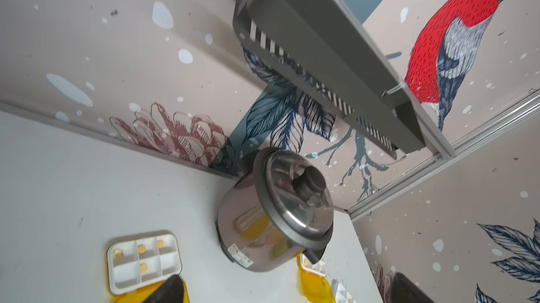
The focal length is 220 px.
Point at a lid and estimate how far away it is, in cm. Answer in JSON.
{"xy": [291, 189], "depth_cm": 37.4}
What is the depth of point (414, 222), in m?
0.77
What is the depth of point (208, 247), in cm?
42.2
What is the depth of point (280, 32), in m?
0.22
